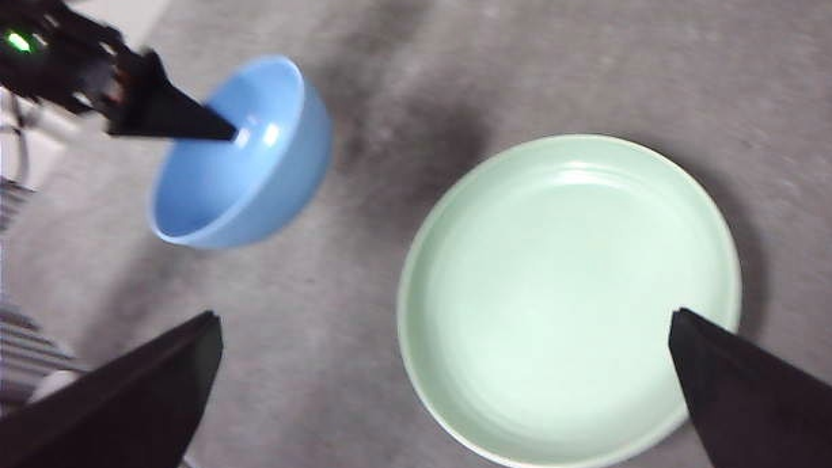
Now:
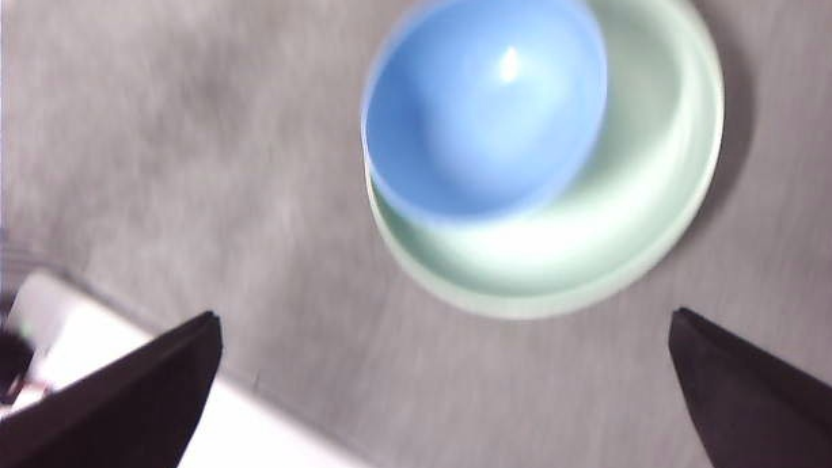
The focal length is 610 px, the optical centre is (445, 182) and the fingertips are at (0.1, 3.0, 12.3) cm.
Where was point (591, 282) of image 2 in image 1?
[598, 457]
